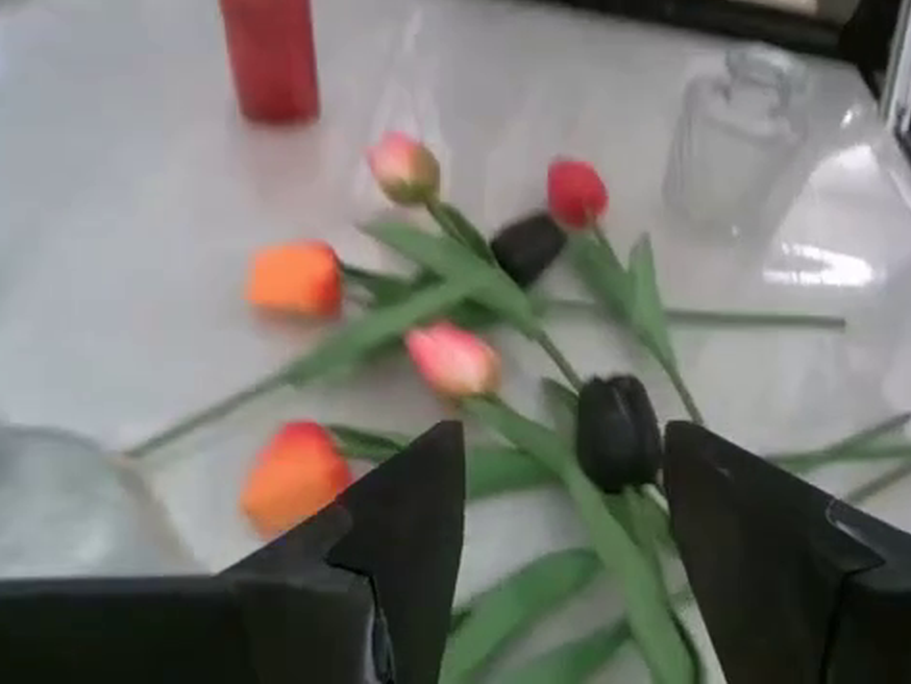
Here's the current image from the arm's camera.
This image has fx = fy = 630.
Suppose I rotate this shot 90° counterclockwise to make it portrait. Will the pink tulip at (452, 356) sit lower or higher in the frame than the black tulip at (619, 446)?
Lower.
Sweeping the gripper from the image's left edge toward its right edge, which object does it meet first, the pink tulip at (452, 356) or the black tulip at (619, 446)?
The pink tulip.
